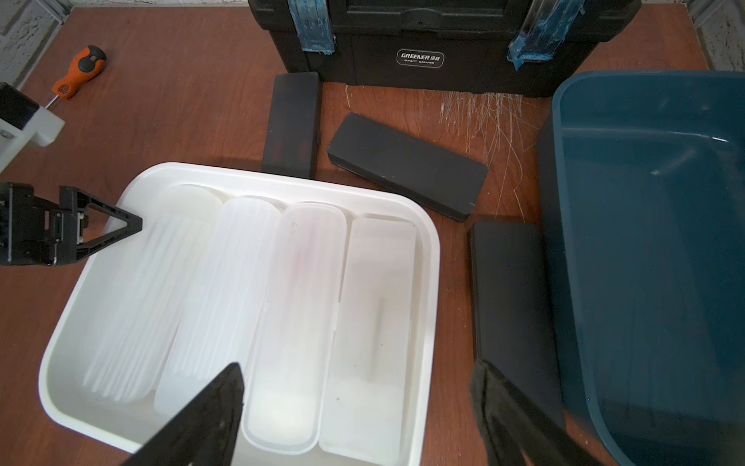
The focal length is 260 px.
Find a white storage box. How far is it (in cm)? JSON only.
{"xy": [283, 184], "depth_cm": 28.1}
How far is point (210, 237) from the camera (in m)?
0.304
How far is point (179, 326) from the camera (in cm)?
27.8
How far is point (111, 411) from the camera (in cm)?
24.2
